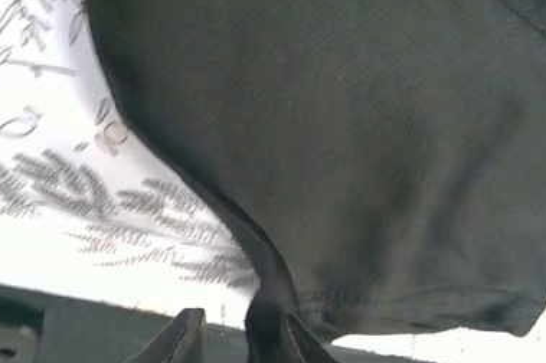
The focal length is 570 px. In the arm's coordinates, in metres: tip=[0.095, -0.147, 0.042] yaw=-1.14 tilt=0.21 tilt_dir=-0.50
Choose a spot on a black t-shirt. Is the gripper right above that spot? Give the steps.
Black t-shirt: pixel (369, 92)
Where the gripper would land: (221, 246)
Error right in the image ~ 0.037 m
Error up in the image ~ 0.050 m
Image right, in the arm's axes = (cos(yaw), sin(yaw)) = (cos(-1.14), sin(-1.14)) = (0.418, -0.909)
Image up, in the arm's axes = (-sin(yaw), cos(yaw)) = (0.909, 0.418)
Move = error right * image right + error up * image up = 0.037 * (0.418, -0.909) + 0.050 * (0.909, 0.418) = (0.061, -0.013) m
Target = tip + move = (0.095, -0.147) + (0.061, -0.013) = (0.156, -0.160) m
Length of the move = sqrt(0.061**2 + (-0.013)**2) = 0.062 m
Lined up (within 0.02 m)? 0.062 >= 0.02, so no
